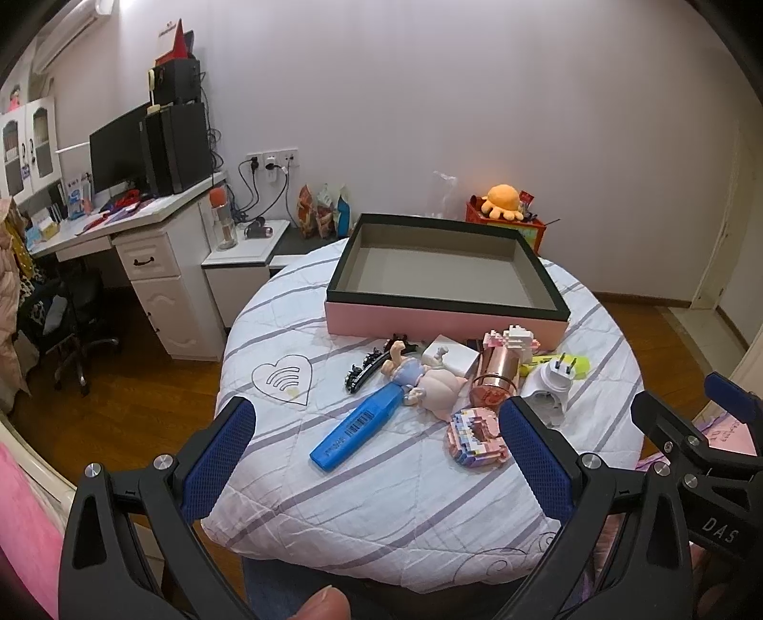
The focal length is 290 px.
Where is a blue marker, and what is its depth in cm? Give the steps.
Pixel: (358, 427)
Endpoints: (349, 415), (370, 437)
Size in the image = sqrt((370 - 349)^2 + (437 - 415)^2) = 30 px
Actual size ≈ 2.6 cm
Distance from the camera = focal length * actual size / size in the image = 290 * 2.6 / 30 = 25.1 cm
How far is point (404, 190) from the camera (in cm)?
124.8
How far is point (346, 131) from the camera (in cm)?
108.4
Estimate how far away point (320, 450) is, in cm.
21.7
